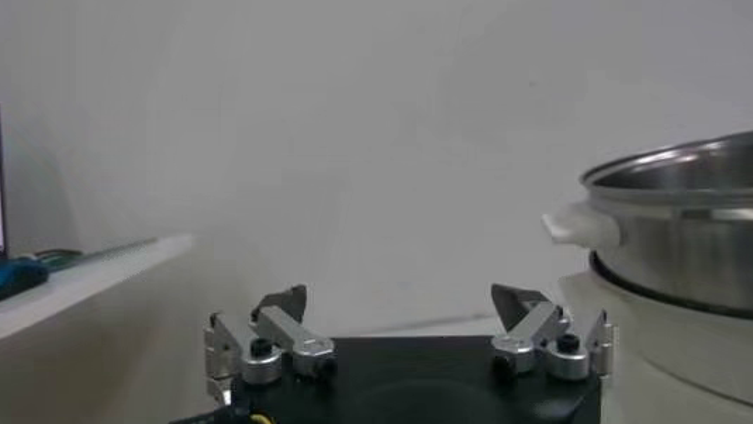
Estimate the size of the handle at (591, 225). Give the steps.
Actual size ≈ 5.3 cm
Endpoints: (545, 225), (618, 225)
Size in the image = 618 − 545 = 73 px
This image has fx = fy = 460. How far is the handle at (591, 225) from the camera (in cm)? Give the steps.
Depth = focal length × actual size ÷ size in the image = 460 × 5.3 ÷ 73 = 33.4 cm
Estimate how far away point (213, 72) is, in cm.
71.9
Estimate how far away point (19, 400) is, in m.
0.846
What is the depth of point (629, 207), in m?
0.310
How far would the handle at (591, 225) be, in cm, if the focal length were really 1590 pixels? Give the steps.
Depth = focal length × actual size ÷ size in the image = 1590 × 5.3 ÷ 73 = 115.4 cm
